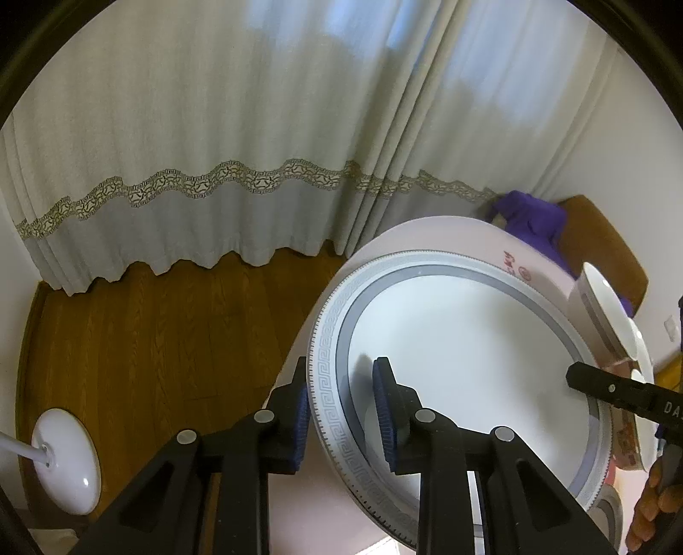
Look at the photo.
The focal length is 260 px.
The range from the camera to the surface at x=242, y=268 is 44 in.
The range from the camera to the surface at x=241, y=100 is 20 in.
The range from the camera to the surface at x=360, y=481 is 3 in.
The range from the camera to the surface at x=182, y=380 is 31 in.
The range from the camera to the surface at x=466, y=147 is 34 in.
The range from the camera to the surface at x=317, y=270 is 47 in.
